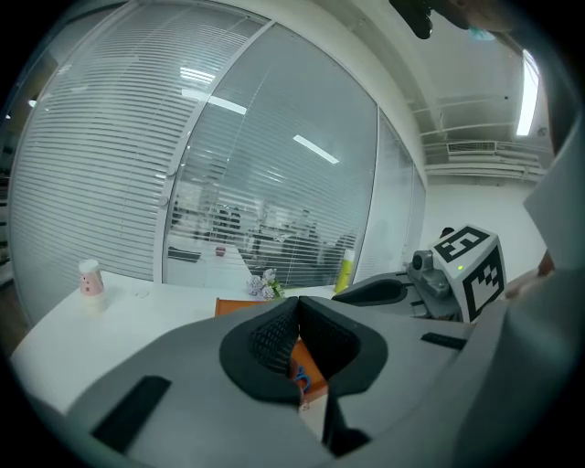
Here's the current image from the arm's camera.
### Between the spot at <306, 123> and the spot at <281, 123>, what's the distance, in centimetres? Tell me briefly.
My estimate is 14.0cm.

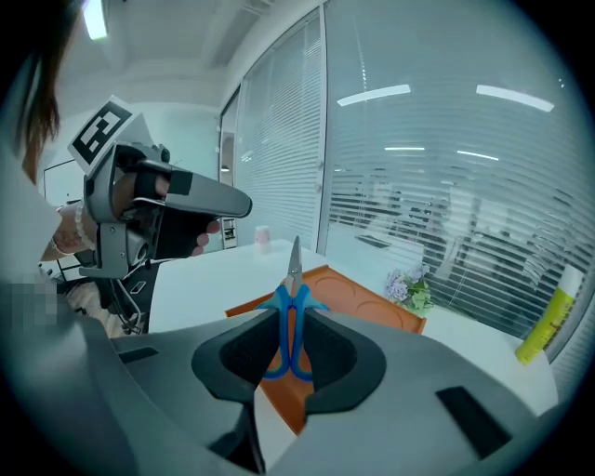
### Between the spot at <253, 139> and the spot at <271, 146>, what's the distance, in centimetres? Tell me briefly.
My estimate is 30.1cm.

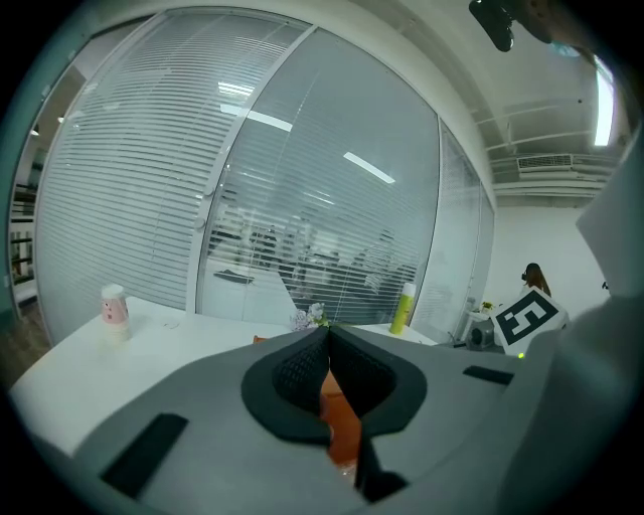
### Between the spot at <348, 120> and the spot at <414, 276>, what's the distance, in centimetres? Tell me briefly.
My estimate is 83.8cm.

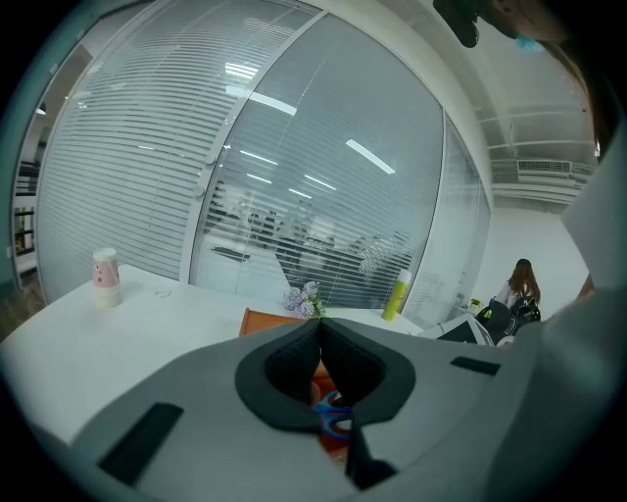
### Between the spot at <436, 305> and the spot at <233, 149>, what's the distance, in centimetres? Tell me briefly.
My estimate is 166.2cm.

